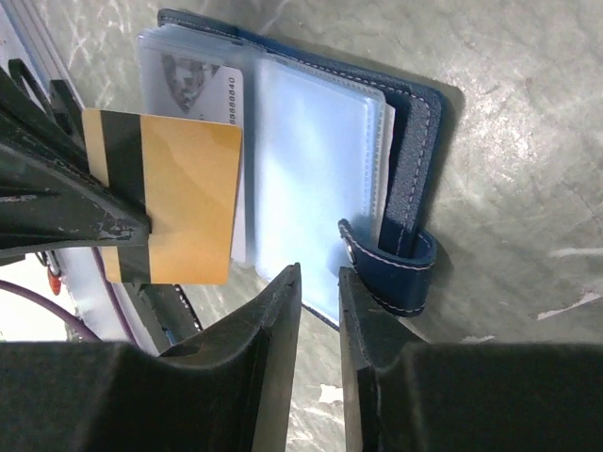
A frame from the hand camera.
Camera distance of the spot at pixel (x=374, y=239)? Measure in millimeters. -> Roughly 131 mm
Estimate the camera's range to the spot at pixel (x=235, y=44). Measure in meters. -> Roughly 0.158 m
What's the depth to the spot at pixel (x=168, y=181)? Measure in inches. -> Roughly 6.5 in
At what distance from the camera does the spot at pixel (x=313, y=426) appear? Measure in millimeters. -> Roughly 223 mm
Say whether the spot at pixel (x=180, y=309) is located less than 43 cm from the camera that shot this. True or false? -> True
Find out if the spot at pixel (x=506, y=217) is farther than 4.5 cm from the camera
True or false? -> True
